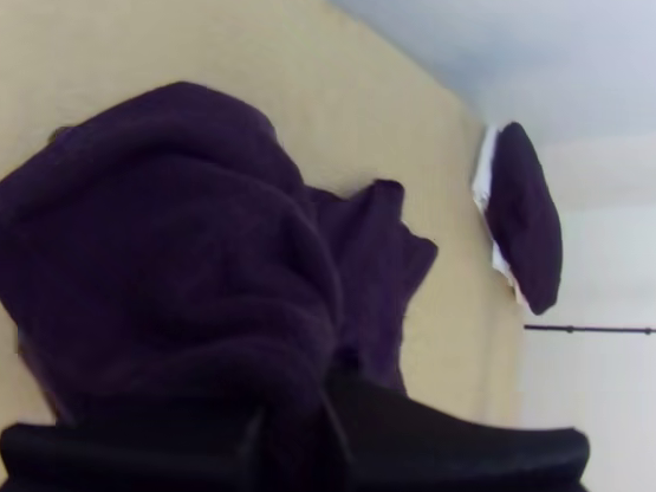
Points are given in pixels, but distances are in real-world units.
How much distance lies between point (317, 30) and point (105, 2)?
21.7 centimetres

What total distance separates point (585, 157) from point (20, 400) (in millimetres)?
1391

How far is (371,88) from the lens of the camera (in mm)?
434

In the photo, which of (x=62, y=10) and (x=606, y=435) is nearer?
(x=62, y=10)

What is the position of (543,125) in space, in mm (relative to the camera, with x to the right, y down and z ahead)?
(562, -313, 923)

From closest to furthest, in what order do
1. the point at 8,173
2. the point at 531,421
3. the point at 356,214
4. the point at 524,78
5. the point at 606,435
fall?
1. the point at 8,173
2. the point at 356,214
3. the point at 524,78
4. the point at 606,435
5. the point at 531,421

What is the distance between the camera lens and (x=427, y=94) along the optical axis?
0.533 meters

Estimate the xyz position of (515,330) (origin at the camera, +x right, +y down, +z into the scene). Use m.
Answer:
(0.394, 0.170, 0.773)

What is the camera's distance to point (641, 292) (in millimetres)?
1429

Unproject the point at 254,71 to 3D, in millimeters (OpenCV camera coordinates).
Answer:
(-58, -145, 312)

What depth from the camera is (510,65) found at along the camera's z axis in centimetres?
68.8

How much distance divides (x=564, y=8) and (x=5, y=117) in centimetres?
72.3

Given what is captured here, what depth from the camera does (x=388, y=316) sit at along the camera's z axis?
14.96 inches

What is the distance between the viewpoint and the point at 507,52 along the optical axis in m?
0.648

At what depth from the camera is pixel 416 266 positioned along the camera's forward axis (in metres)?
0.430

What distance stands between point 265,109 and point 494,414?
67.4 cm

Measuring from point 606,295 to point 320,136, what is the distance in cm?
176.9

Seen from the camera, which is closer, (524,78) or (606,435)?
(524,78)

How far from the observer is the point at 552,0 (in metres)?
0.483

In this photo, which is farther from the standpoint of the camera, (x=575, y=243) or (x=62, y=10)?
(x=575, y=243)

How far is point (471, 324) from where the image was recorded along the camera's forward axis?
589 millimetres

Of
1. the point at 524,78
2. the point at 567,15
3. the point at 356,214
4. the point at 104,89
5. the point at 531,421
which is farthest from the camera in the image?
the point at 531,421

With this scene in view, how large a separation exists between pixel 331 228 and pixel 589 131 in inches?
37.83
